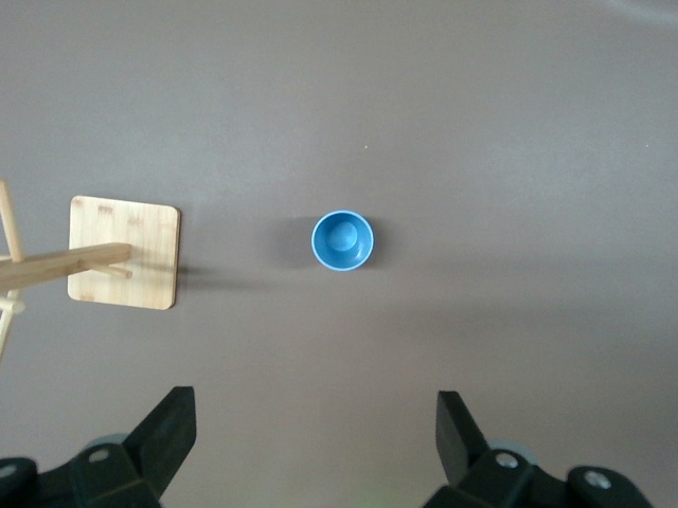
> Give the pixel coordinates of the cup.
<343, 240>
